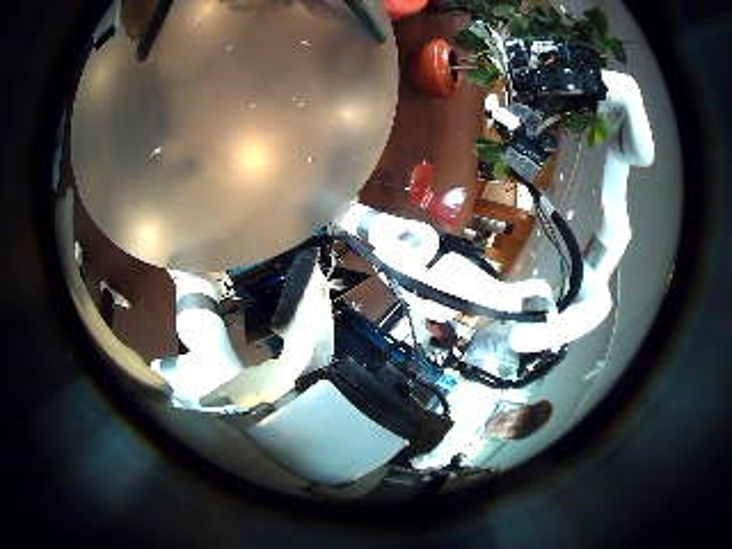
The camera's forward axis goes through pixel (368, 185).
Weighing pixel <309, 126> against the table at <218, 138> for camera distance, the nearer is the table at <218, 138>.
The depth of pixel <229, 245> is 10.5 in.
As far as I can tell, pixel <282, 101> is 11.4 in from the camera.
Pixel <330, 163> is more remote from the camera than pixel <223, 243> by 6.0 in.
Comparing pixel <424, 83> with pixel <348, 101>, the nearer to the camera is pixel <348, 101>.
